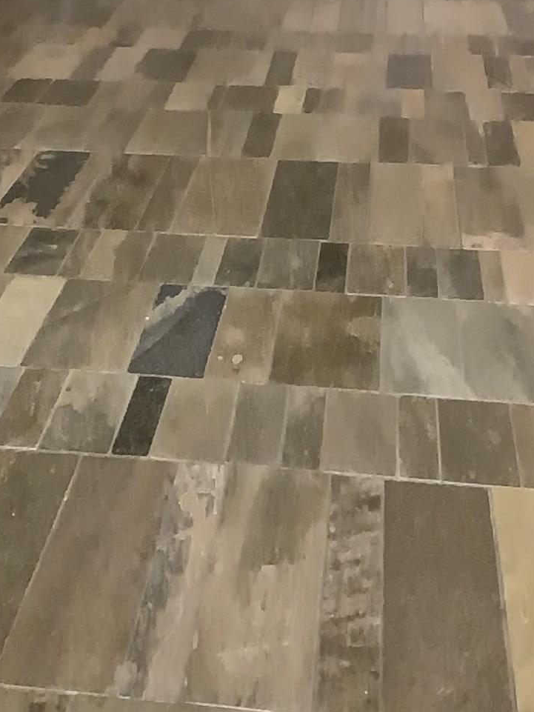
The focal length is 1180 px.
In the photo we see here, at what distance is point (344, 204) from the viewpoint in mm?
3493

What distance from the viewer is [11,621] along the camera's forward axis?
2.02m

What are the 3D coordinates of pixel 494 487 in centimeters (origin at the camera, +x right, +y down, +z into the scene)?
(44, 25, 235)

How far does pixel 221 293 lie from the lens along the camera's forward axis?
3015 mm

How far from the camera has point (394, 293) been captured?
3.03 metres

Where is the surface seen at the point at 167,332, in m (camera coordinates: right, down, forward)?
(-0.24, -0.06, 2.84)

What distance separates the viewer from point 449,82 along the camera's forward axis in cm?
443

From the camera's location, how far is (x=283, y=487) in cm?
234

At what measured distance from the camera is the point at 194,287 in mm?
3039

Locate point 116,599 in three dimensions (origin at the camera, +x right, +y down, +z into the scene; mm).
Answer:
(-259, 413, 2073)

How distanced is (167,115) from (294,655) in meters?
2.56

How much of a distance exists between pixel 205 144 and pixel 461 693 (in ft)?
7.84

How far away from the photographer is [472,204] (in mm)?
3499

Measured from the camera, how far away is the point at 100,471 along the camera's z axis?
2385 millimetres
